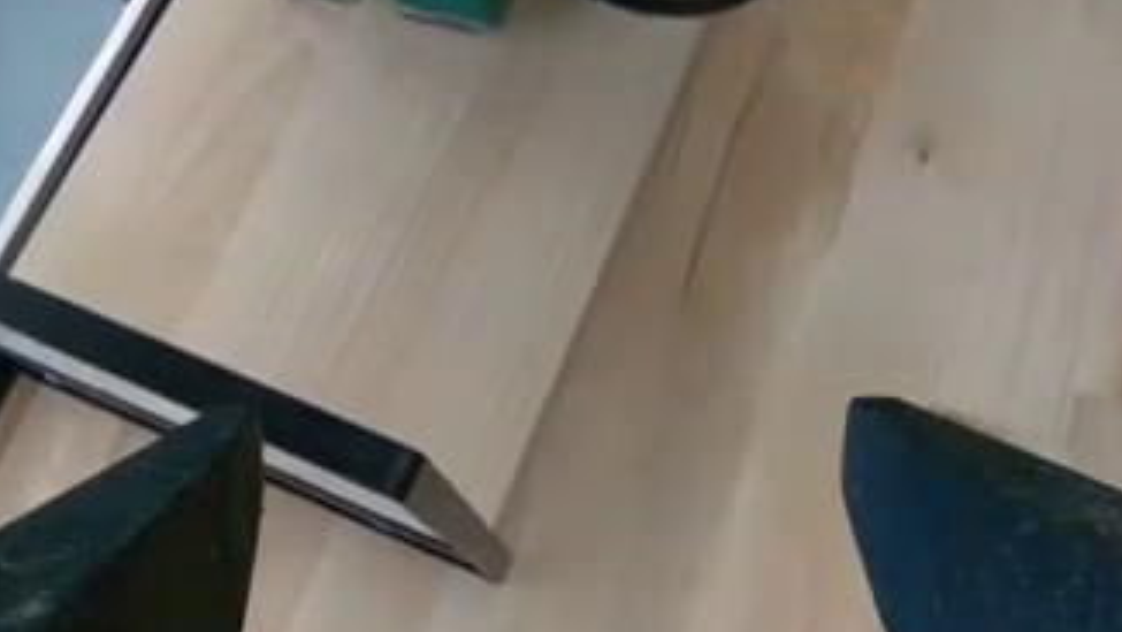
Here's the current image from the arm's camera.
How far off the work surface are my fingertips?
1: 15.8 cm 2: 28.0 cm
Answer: 2
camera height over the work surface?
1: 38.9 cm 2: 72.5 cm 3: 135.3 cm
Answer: 1
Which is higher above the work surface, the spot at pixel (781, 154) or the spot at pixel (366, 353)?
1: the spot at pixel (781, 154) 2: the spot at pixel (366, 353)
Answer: 2
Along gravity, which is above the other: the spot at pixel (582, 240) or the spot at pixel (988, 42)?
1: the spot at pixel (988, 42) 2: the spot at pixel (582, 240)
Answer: 2
